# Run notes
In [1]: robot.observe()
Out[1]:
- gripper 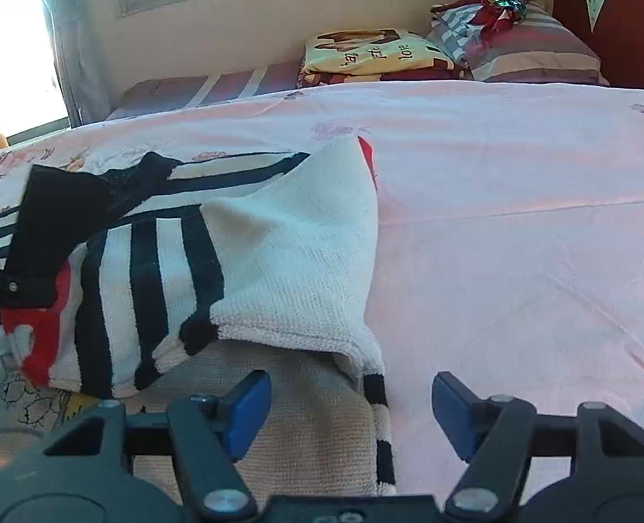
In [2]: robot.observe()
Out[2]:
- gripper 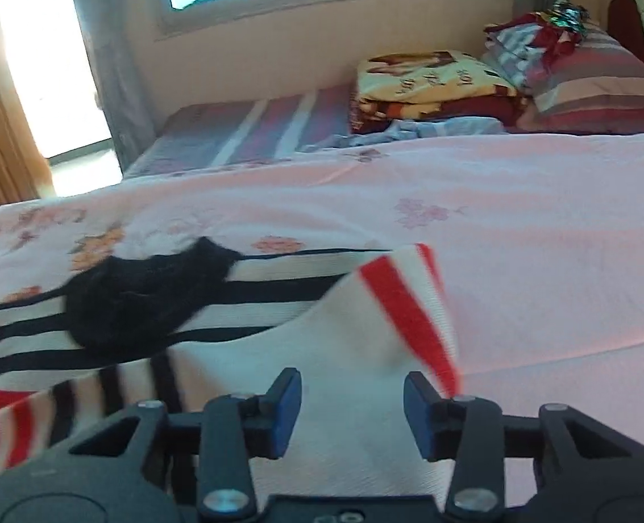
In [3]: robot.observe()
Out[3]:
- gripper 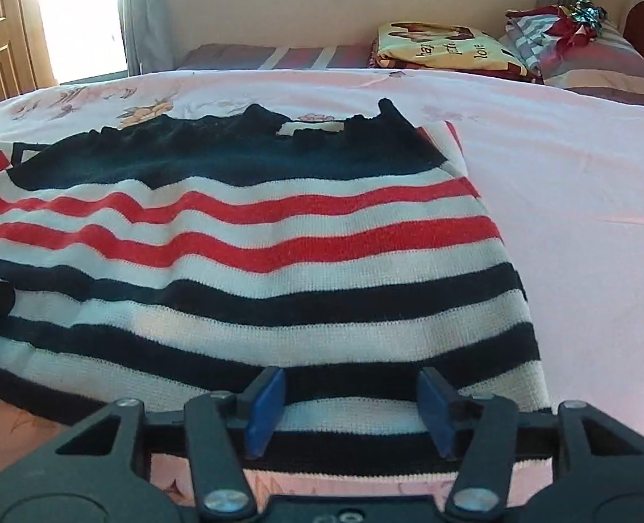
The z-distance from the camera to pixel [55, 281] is 0.19 m.
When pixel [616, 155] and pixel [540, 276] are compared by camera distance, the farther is pixel [616, 155].
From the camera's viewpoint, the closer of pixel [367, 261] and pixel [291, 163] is pixel [367, 261].
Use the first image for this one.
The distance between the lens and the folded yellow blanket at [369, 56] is 1.23 m.
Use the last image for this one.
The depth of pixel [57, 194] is 0.27 m.
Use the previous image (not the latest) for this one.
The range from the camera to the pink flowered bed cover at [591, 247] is 0.26 m.
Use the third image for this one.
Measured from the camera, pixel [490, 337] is 0.16 m away.
